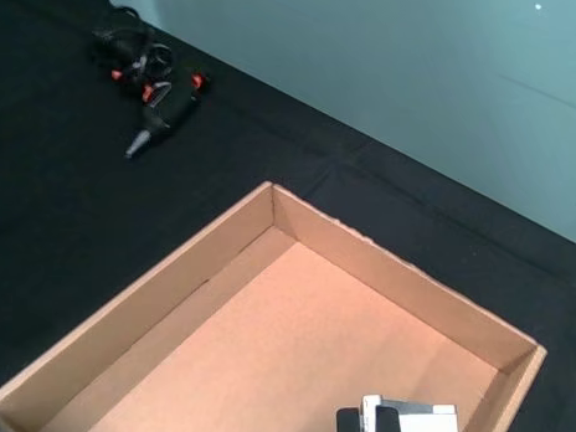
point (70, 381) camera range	0.26 m
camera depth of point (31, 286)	0.33 m
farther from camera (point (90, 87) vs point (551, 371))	point (90, 87)
